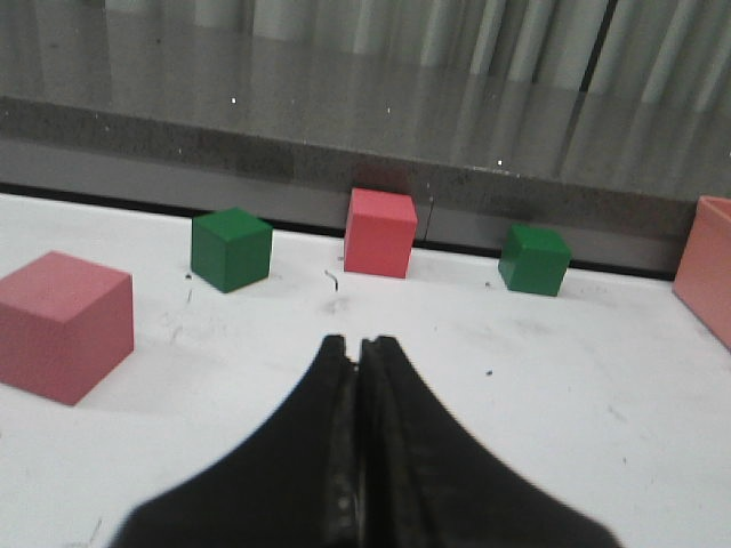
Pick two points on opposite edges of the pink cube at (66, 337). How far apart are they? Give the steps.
True size: about 9.3 cm
Opposite edges: (66, 255), (66, 403)
Size in pixels = 403 - 255 = 148 px
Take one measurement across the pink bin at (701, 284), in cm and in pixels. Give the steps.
True size: about 12.1 cm
Opposite edges: (701, 196), (701, 320)
Size in pixels = 320 - 196 = 124 px
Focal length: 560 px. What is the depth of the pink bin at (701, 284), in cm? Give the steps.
Depth = focal length * true size / size in pixels = 560 * 12.1 / 124 = 54.6 cm
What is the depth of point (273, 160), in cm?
55.0
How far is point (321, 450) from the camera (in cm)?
7.4
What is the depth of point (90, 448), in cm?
30.9
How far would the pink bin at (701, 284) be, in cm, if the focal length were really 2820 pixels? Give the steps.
Depth = focal length * true size / size in pixels = 2820 * 12.1 / 124 = 275.2 cm
